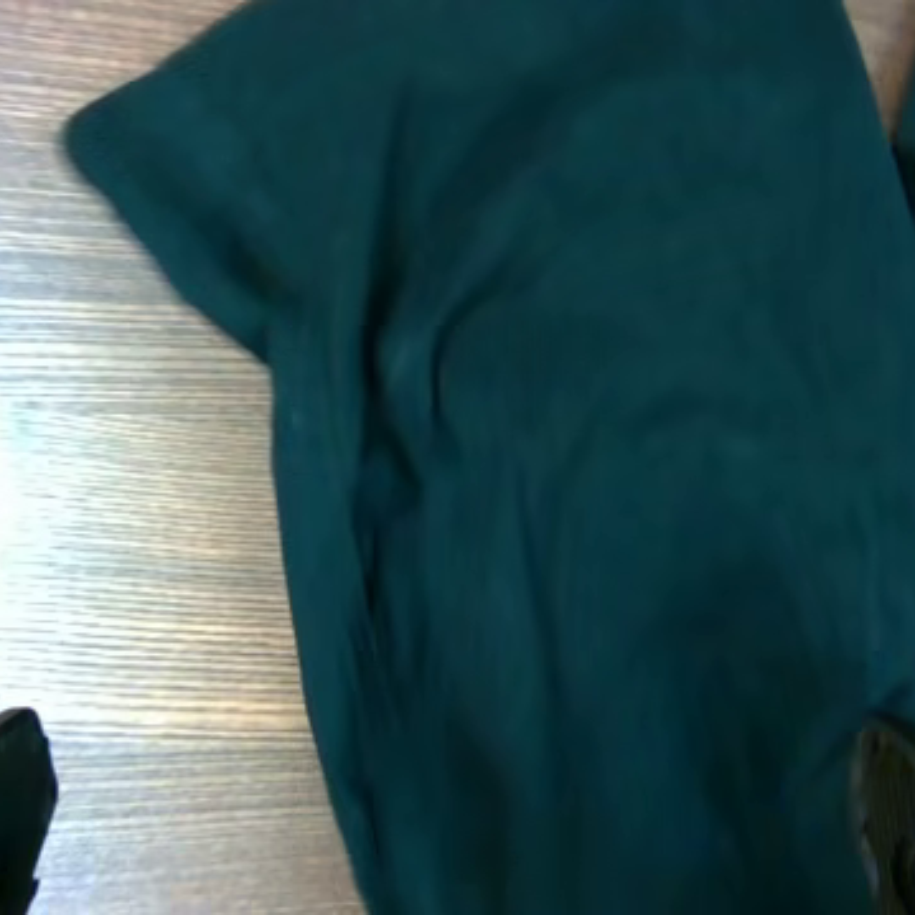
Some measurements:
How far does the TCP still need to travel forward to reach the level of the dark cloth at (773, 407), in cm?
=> Roughly 21.1cm.
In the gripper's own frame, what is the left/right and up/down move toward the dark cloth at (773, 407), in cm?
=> Right by 11.7cm, then down by 4.4cm.
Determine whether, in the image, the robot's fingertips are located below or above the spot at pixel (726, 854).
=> Above.
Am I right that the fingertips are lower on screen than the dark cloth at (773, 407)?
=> Yes.
